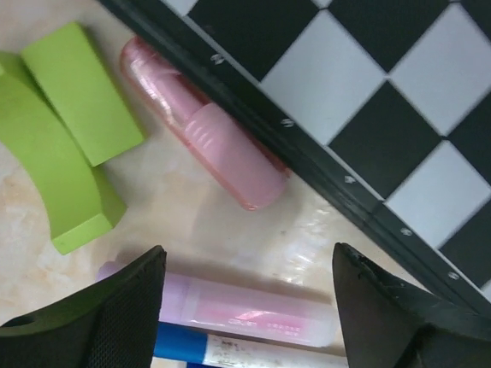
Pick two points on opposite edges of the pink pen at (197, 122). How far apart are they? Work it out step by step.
Actual size ≈ 8.7 cm
Edge pixels: (123, 48), (274, 199)
Size in the image = √((274 − 123)² + (199 − 48)²) = 214 px
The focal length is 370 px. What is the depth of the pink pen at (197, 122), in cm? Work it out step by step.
Distance from the camera = focal length × actual size / size in the image = 370 × 8.7 / 214 = 15.0 cm
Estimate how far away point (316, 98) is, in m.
0.143
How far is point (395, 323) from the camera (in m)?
0.083
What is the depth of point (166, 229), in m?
0.176
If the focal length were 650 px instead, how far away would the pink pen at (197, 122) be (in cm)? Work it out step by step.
Distance from the camera = focal length × actual size / size in the image = 650 × 8.7 / 214 = 26.4 cm
